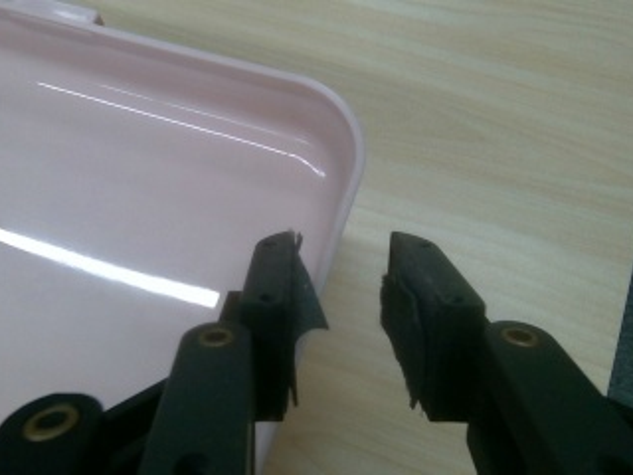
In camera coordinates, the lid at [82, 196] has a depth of 8 inches.
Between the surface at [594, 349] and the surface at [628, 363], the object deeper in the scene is the surface at [628, 363].
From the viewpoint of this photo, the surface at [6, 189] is 8 inches away.
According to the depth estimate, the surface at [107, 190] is 8 inches from the camera.
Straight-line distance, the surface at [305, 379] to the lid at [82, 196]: 6 inches.
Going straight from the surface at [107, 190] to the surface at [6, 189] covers 2 inches.
